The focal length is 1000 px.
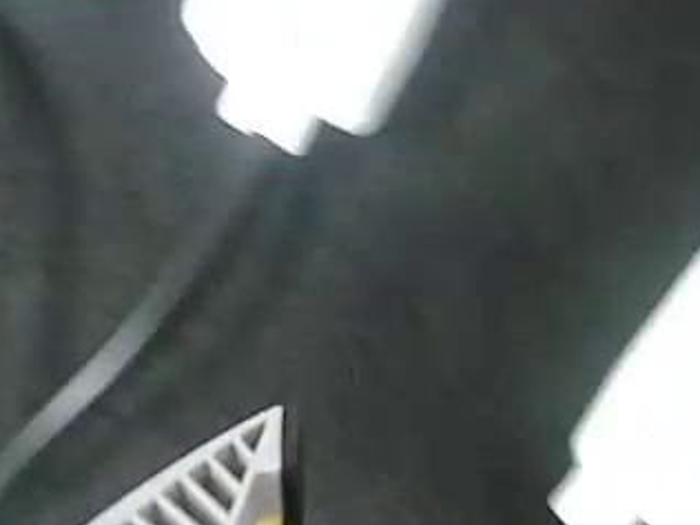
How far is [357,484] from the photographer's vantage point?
15.5 centimetres

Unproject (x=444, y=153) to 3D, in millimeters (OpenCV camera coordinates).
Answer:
(15, -17, 162)

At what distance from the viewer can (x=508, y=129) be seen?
162 mm

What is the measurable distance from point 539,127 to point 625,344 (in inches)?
1.45

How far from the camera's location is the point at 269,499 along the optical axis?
0.370 feet

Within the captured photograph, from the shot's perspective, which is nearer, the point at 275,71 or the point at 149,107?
the point at 275,71

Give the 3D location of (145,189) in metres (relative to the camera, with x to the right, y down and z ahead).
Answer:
(-0.034, -0.012, 0.167)

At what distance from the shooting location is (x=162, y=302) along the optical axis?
0.537 ft

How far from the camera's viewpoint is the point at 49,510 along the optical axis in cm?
16.0

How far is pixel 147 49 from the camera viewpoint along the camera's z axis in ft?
0.561

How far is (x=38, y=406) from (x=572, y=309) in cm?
8.7

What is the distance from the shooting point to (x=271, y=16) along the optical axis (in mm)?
147

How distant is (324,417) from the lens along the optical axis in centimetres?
15.8

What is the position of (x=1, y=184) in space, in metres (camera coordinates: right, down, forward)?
(-0.059, -0.013, 0.170)

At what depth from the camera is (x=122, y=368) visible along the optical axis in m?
0.162
